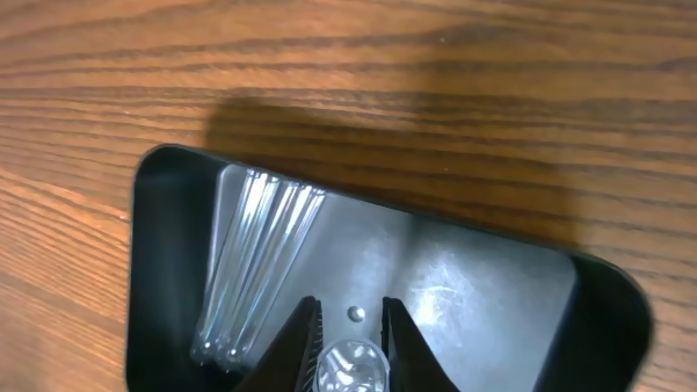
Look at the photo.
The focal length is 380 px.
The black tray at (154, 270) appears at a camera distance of 17.2 centimeters.
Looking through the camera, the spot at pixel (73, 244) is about 23.6 centimeters away.
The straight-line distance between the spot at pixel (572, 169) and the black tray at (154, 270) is 18.0 centimeters.
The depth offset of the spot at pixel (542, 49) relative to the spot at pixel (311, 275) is -4.5 centimeters.
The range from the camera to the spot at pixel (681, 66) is 12.7 centimeters.
